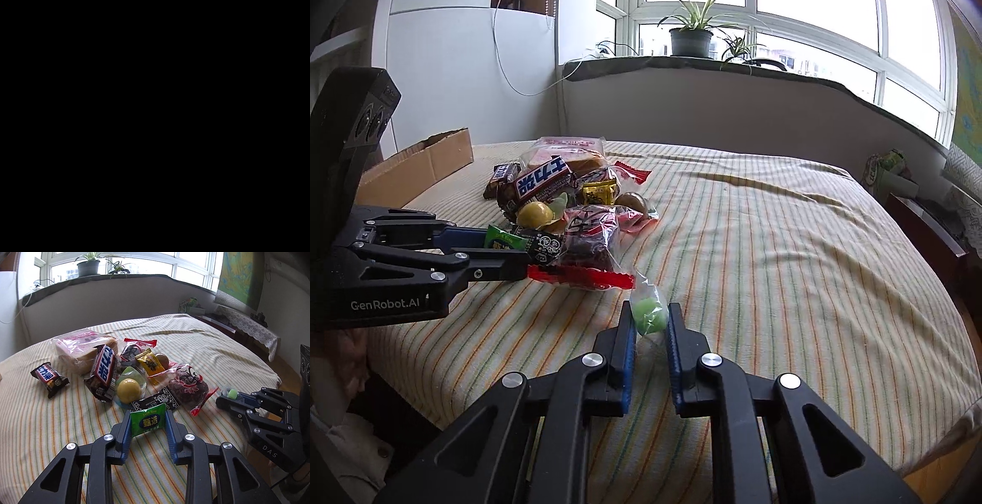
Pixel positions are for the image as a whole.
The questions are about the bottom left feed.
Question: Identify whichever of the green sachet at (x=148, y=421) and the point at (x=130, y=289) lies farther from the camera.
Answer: The farther one is the point at (x=130, y=289).

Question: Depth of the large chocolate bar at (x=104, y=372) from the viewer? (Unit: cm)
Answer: Estimated at 12.9 centimetres.

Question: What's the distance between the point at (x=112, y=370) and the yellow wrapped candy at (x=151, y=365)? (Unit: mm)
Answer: Roughly 49 millimetres in a straight line.

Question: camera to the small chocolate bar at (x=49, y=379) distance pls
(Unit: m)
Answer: 0.122 metres from the camera.

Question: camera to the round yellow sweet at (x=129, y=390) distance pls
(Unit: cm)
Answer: Estimated at 12.6 centimetres.

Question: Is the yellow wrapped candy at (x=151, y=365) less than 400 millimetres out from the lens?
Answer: yes

